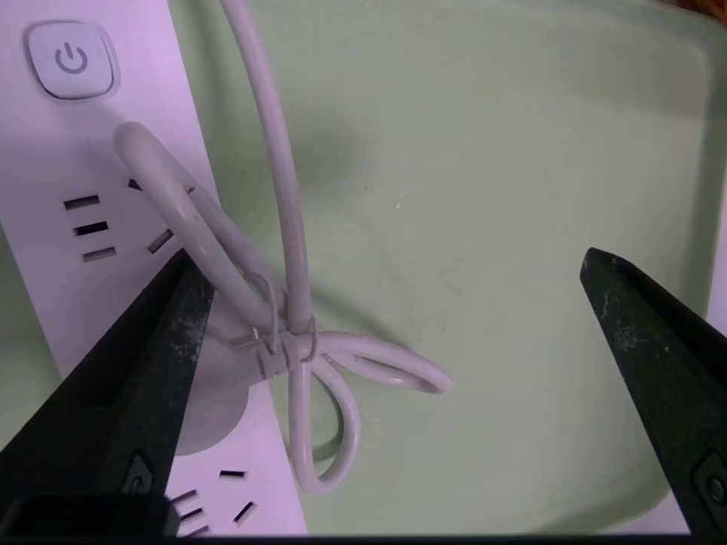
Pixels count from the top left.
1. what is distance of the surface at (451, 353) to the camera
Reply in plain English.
The distance from the camera to the surface at (451, 353) is 20.8 cm.
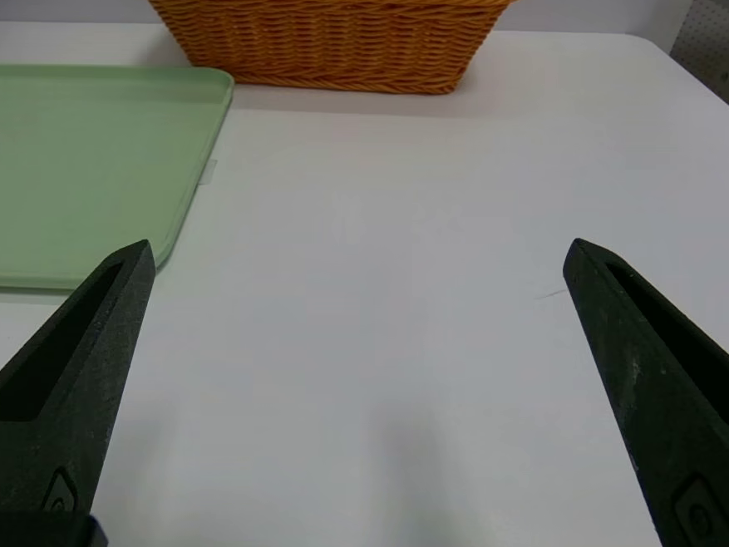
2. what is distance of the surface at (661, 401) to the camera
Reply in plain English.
The distance from the camera to the surface at (661, 401) is 8.9 cm.
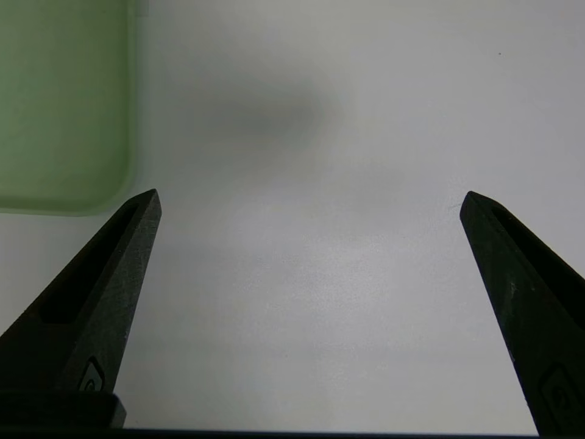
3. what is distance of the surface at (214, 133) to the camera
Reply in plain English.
The distance from the camera to the surface at (214, 133) is 22.6 cm.
